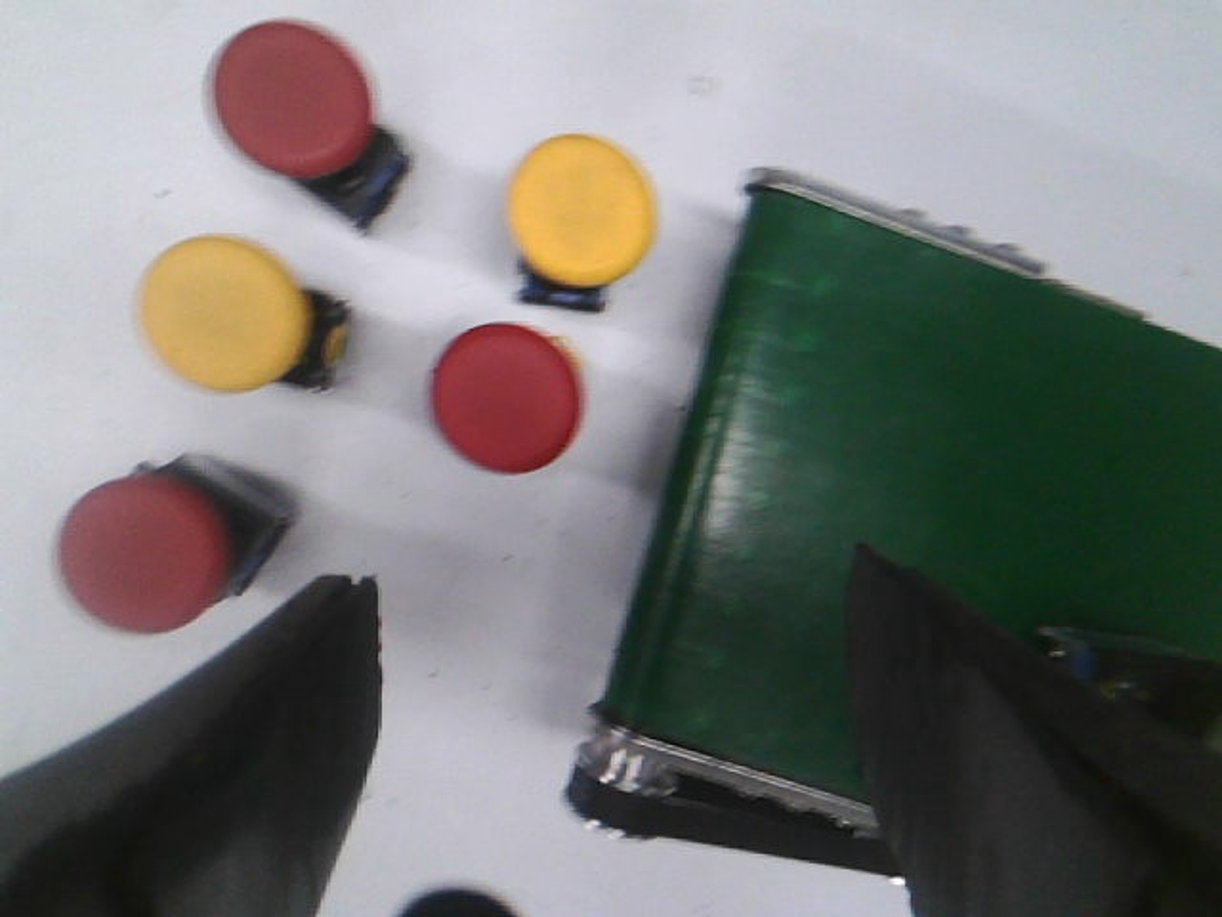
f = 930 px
Q1. What gripper opening do I need for the yellow button at 583,214 in centimetres? Digits only.
A1. 3.6

Q2. Could you estimate how far the yellow button at 583,214 is from the camera in centimetres? Digits only.
A2. 23.3

